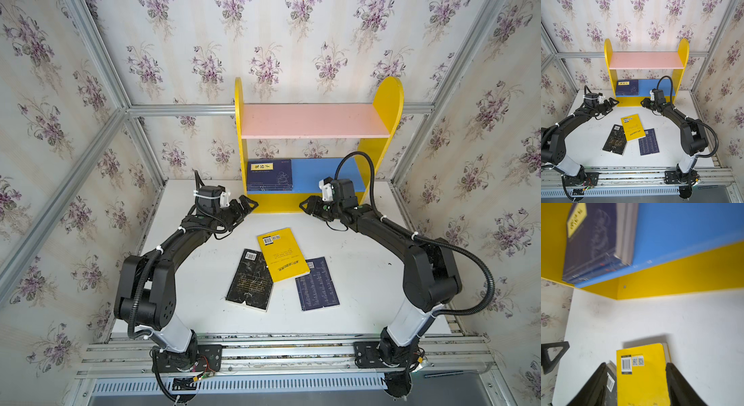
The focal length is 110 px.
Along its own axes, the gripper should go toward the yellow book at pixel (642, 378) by 1.8 cm right and 15.8 cm down.
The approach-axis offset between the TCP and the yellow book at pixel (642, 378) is 8.9 cm.
